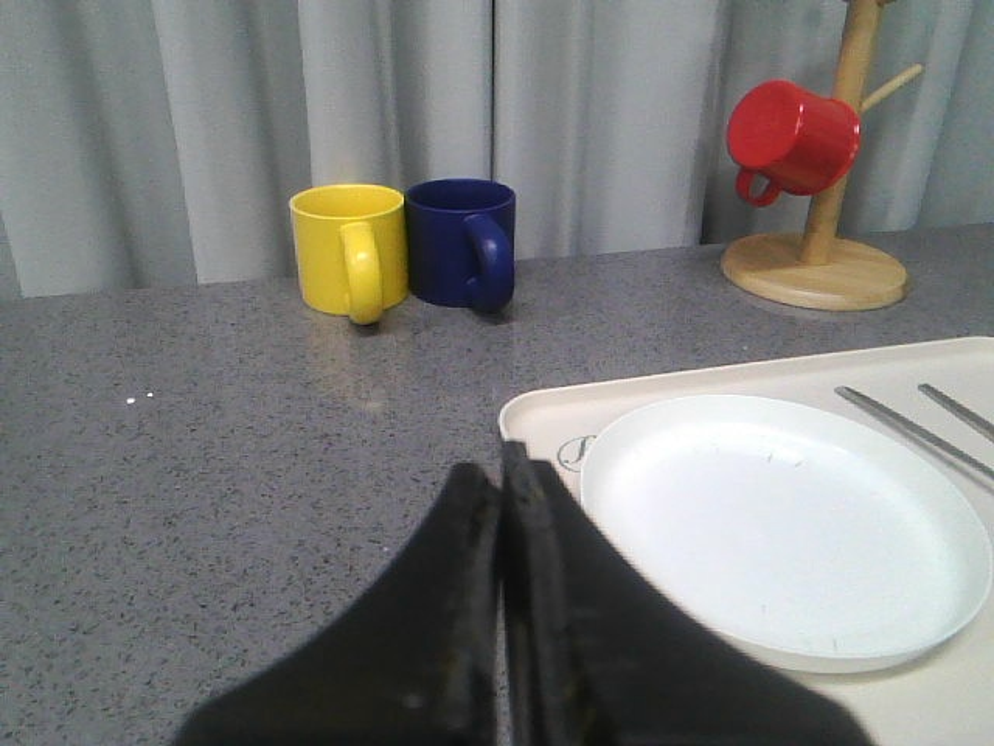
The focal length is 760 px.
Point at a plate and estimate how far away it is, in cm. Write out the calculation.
Location: (788, 524)
Endpoints: (620, 419), (956, 632)
Apparent size = √((956 − 620)² + (632 − 419)²) = 398 px
Real size ≈ 18.3 cm
Distance from the camera = focal length × real size ÷ apparent size = 760 × 18.3 ÷ 398 = 34.9 cm
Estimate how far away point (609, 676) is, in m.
0.061
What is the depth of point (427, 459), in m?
0.430
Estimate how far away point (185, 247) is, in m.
0.659
